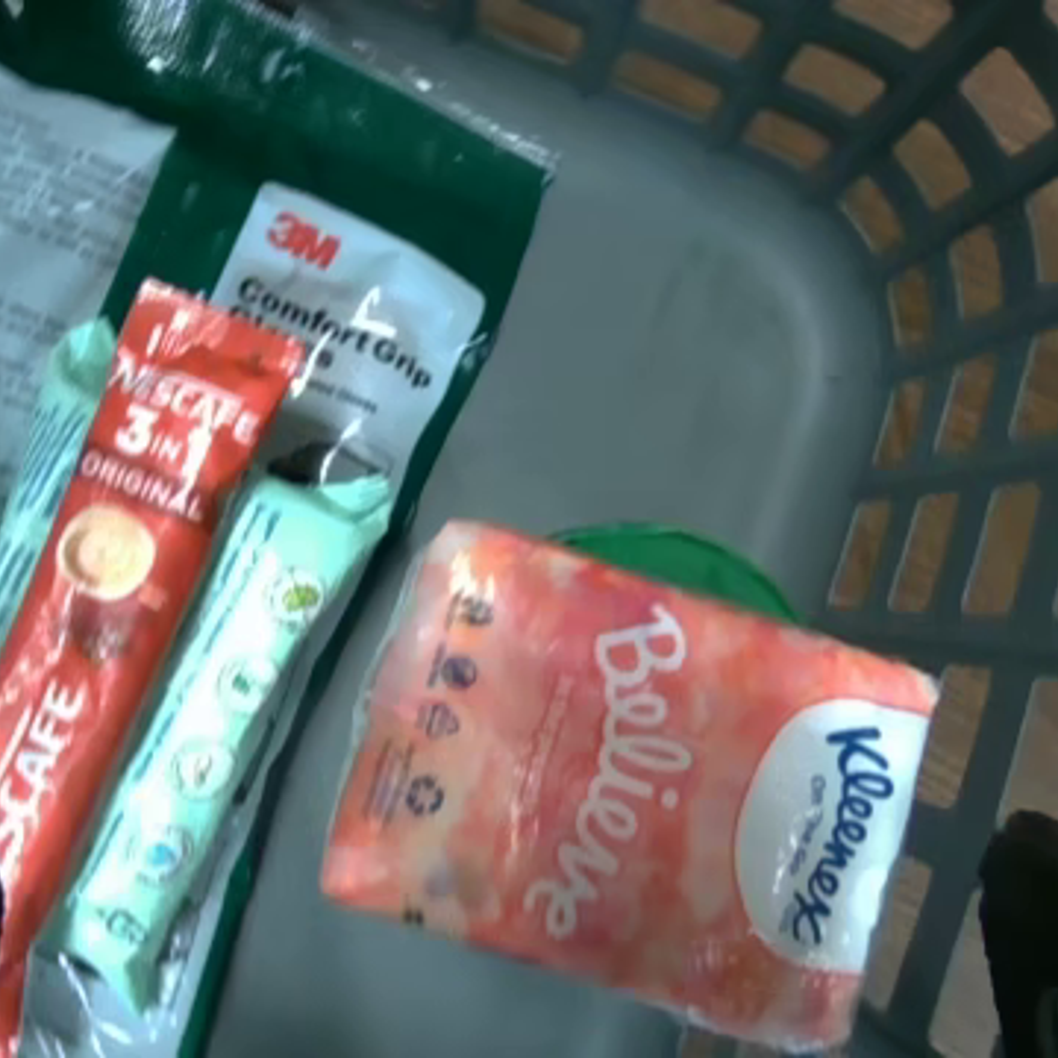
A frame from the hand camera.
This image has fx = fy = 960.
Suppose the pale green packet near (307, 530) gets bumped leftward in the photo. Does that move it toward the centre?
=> no
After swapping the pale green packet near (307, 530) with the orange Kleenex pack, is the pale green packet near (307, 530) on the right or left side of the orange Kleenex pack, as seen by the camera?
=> right
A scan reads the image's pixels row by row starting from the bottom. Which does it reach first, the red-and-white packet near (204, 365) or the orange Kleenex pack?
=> the orange Kleenex pack
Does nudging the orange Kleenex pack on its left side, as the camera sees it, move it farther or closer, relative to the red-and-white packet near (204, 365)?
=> farther
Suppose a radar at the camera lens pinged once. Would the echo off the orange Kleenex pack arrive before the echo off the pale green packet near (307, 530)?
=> yes
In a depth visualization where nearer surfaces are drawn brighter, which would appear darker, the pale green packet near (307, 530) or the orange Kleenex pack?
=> the pale green packet
